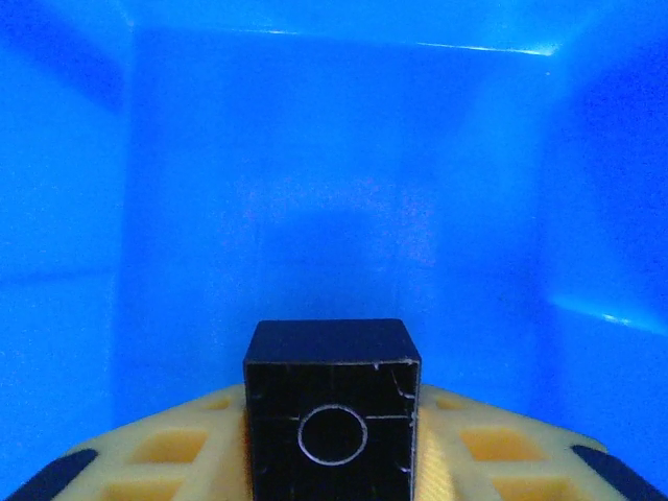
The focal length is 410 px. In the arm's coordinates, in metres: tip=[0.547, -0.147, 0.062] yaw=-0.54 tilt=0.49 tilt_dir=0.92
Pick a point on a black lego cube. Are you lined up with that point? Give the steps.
Black lego cube: pixel (333, 428)
Spot straight below the gripper: (331, 406)
Error right in the image ≈ -0.001 m
Error up in the image ≈ 0.001 m
Image right, in the arm's axes = (cos(yaw), sin(yaw)) = (cos(-0.54), sin(-0.54)) = (0.858, -0.514)
Image up, in the arm's axes = (-sin(yaw), cos(yaw)) = (0.514, 0.858)
Move = error right × image right + error up × image up = -0.001 × (0.858, -0.514) + 0.001 × (0.514, 0.858) = (0.000, 0.001) m
Goal = tip + move = (0.547, -0.147) + (0.000, 0.001) = (0.547, -0.146) m
Length of the move = √(0.000² + 0.001²) = 0.001 m
Lined up (within 0.02 m)? 0.001 < 0.02, so yes
